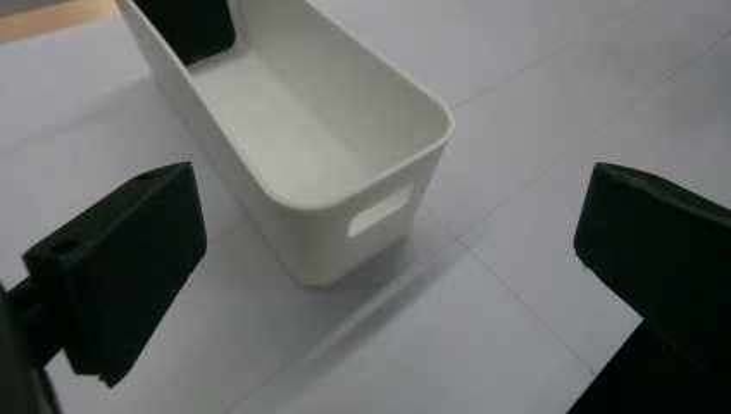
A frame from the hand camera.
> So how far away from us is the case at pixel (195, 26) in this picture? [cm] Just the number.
32
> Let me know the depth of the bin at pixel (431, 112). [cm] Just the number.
19
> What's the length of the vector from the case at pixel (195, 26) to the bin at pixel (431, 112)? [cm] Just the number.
25
